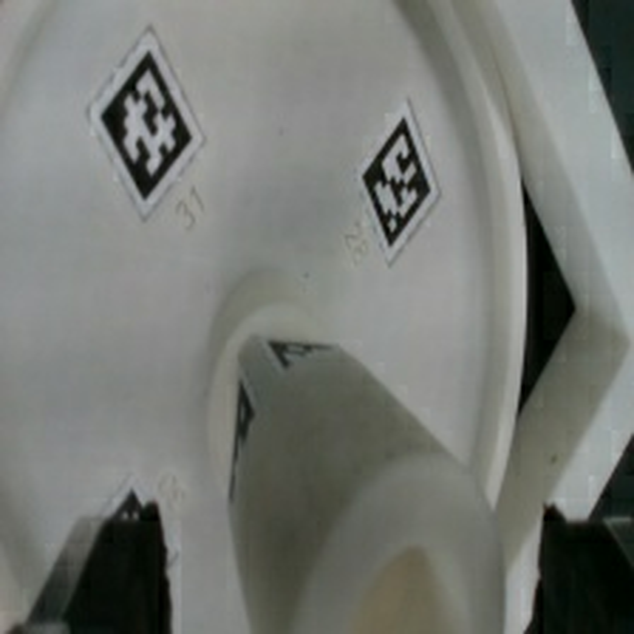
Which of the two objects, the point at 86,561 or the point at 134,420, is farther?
the point at 134,420

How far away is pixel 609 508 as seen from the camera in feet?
0.745

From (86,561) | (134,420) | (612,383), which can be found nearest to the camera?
(86,561)

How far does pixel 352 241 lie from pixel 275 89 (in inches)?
1.67

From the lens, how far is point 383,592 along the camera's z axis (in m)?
0.074

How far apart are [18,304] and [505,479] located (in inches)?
7.49

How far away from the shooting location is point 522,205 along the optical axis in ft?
0.563

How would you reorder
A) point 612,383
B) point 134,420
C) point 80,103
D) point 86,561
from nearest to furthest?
point 86,561, point 80,103, point 134,420, point 612,383

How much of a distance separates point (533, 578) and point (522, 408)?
4.1cm

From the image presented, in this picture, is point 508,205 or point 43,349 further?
point 508,205

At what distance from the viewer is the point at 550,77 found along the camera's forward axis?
5.91 inches

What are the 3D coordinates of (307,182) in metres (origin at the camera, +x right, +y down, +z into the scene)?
(-0.005, -0.026, 0.162)

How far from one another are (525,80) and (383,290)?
0.064m

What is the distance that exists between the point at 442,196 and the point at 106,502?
0.465 feet

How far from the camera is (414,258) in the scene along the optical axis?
17.7 centimetres

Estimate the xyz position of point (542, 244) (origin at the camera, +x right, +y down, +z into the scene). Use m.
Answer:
(0.094, -0.016, 0.191)

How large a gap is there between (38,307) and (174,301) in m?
0.042

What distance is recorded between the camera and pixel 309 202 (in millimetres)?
163

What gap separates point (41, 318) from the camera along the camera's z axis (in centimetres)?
14.6

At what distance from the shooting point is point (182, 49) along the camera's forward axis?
14.4cm

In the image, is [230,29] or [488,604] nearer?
[488,604]

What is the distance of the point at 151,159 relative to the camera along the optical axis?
14.7 cm

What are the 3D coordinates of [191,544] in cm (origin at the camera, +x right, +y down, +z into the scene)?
(-5.0, 5.1, 17.3)
